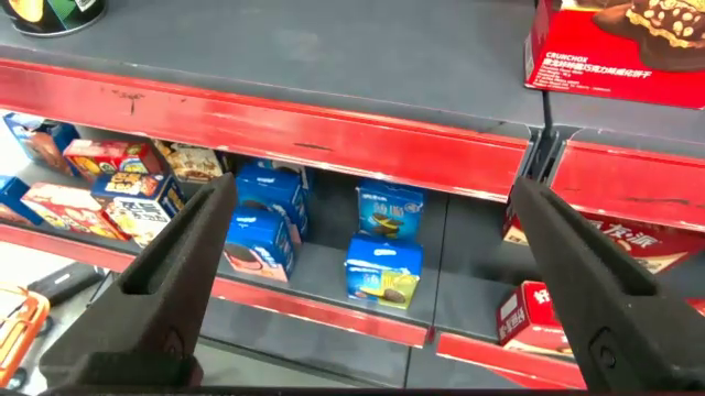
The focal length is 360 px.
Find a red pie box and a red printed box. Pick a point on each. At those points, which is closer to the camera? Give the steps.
Red pie box: pixel (530, 328), depth ≈ 44.6 cm
Red printed box: pixel (99, 157), depth ≈ 64.3 cm
Depths: 44.6 < 64.3
Closer to the camera: red pie box
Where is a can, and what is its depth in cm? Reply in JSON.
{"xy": [45, 18], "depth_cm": 26.8}
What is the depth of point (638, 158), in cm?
19.4
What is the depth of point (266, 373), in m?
0.893
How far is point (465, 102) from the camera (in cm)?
22.0
